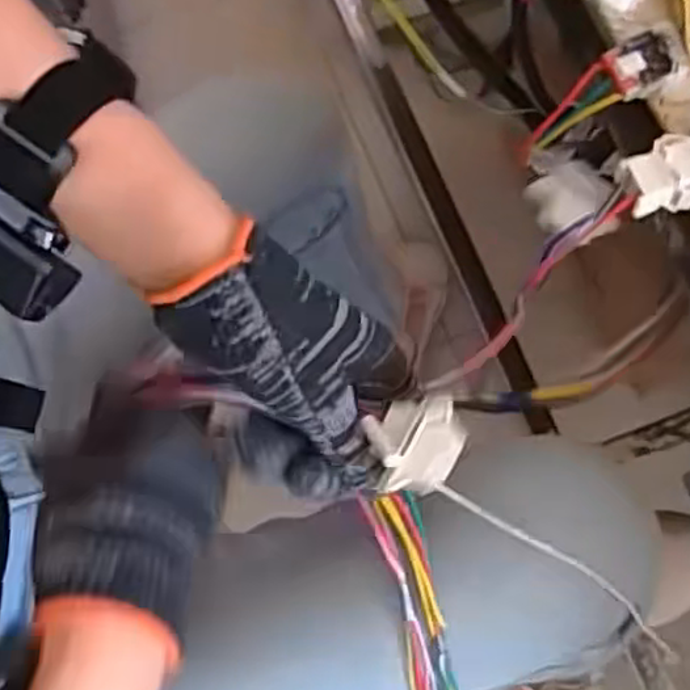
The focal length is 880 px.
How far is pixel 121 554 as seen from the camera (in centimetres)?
33.4

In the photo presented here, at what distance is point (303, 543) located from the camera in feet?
1.534

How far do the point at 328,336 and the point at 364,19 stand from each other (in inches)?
29.89

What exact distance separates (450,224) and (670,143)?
2.265ft

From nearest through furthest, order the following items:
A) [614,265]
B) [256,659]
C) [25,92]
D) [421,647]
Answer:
[25,92] < [421,647] < [256,659] < [614,265]

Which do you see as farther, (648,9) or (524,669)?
(524,669)

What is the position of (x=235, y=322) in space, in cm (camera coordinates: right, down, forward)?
(-4.1, -0.9, 34.0)

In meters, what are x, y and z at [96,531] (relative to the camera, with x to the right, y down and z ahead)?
(-0.091, 0.069, 0.334)

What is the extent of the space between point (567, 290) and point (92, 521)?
0.940 meters

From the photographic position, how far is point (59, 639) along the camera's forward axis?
31.4cm

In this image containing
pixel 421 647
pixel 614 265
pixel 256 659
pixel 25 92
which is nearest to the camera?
pixel 25 92

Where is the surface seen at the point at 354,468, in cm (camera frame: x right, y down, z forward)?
(0.4, 5.3, 37.5)

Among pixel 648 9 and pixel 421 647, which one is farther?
pixel 421 647

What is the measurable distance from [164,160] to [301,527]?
0.219 m

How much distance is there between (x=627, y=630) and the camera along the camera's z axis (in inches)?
16.61

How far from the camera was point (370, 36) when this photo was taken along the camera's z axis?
101.8cm

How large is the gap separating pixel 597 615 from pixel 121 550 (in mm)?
219

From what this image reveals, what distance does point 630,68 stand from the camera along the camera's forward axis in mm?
342

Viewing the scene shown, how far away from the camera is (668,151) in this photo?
32.0 cm

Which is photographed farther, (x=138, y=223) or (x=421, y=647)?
(x=421, y=647)

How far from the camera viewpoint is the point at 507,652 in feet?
1.317

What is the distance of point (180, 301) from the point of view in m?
0.349

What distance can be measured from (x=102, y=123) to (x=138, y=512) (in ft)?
0.481
